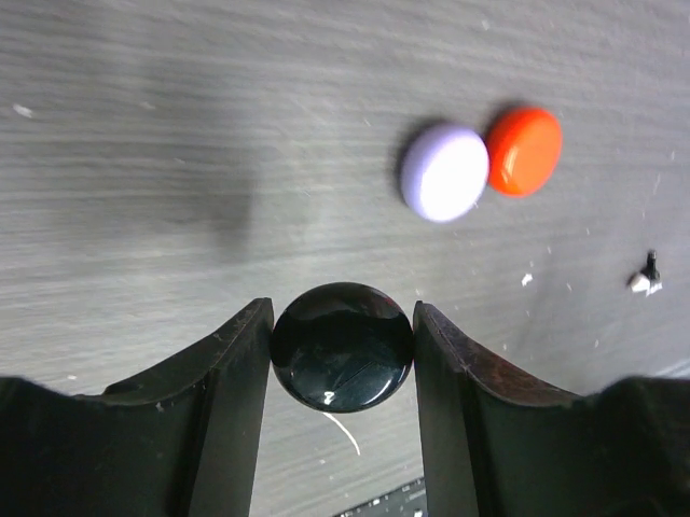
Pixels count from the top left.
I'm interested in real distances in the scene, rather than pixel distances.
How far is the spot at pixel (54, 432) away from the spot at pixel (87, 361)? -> About 17.2 centimetres.
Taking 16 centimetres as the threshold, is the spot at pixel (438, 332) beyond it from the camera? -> No.
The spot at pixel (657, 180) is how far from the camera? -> About 35.1 centimetres.
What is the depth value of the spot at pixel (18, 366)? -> About 16.4 centimetres.
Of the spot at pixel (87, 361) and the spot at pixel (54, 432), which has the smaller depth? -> The spot at pixel (54, 432).
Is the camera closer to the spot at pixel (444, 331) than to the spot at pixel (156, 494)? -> No.
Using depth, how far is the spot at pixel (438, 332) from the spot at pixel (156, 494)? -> About 7.8 centimetres.
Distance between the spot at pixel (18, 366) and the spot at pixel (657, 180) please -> About 44.6 centimetres.
